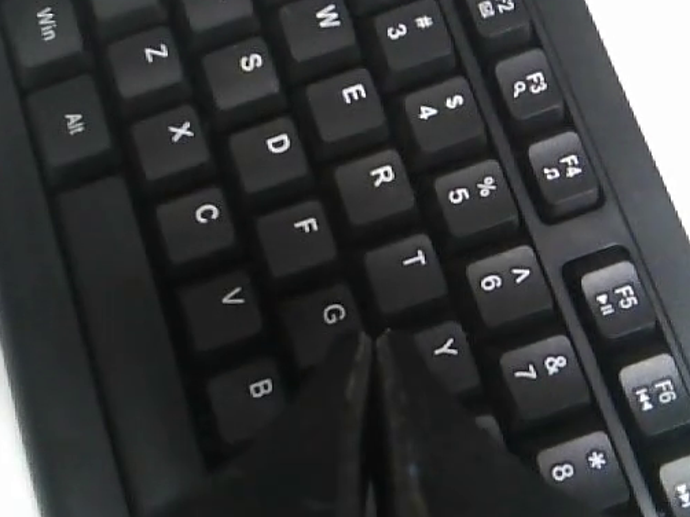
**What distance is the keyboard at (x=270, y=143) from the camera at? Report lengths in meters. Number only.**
0.144

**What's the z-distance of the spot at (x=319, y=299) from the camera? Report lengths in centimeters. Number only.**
13.9

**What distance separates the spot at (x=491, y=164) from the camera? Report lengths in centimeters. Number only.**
13.9

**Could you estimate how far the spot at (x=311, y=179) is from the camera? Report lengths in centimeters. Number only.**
14.3

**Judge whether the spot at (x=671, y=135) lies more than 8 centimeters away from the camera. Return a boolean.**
True

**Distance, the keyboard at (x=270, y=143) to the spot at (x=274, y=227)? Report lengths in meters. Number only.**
0.018

